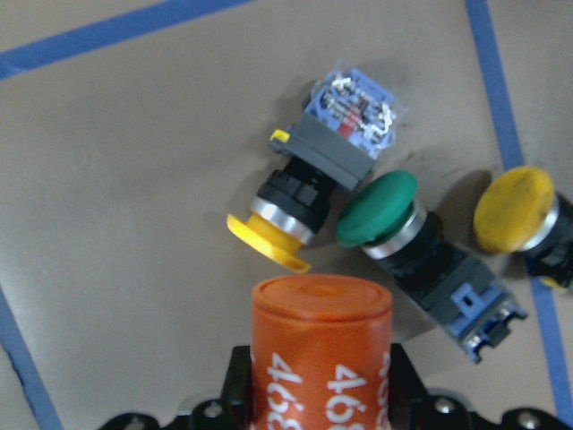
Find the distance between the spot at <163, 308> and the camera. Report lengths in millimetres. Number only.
186
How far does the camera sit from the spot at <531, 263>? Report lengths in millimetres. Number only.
193
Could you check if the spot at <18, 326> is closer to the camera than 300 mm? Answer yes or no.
yes
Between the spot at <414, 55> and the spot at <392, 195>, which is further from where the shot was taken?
spot at <414, 55>
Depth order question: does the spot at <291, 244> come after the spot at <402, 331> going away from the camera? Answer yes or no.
no
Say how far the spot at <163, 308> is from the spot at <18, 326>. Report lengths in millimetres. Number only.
63
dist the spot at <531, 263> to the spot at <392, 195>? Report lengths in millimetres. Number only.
91
